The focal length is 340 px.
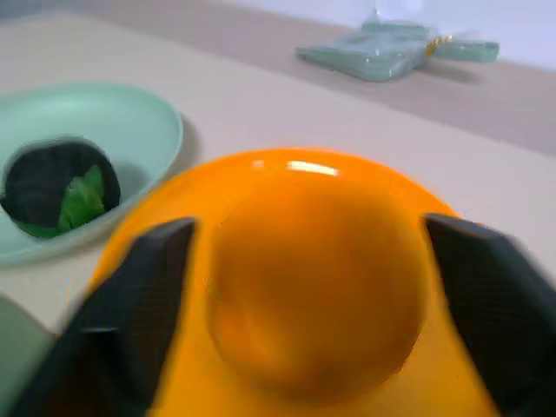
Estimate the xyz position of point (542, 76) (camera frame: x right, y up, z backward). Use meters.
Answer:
(0.304, 0.148, -0.383)

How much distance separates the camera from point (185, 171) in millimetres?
248

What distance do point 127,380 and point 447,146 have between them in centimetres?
28.8

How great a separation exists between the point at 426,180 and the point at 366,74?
0.590 feet

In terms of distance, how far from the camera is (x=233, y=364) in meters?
0.15

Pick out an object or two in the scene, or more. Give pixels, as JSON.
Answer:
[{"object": "orange fruit", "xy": [314, 279]}]

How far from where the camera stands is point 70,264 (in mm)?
193

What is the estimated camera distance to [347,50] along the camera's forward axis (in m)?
0.39

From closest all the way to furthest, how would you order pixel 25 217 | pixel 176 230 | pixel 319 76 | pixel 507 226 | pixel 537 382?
1. pixel 537 382
2. pixel 176 230
3. pixel 25 217
4. pixel 507 226
5. pixel 319 76

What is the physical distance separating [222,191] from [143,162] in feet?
0.23

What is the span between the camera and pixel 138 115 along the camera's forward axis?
0.944ft

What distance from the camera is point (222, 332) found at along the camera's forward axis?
0.16m

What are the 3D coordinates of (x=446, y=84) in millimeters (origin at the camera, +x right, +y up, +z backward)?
(187, 133, -367)

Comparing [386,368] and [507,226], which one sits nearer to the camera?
[386,368]

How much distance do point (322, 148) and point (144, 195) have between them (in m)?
0.14

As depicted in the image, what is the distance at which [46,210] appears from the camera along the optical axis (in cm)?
17.9

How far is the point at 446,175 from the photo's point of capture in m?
0.25
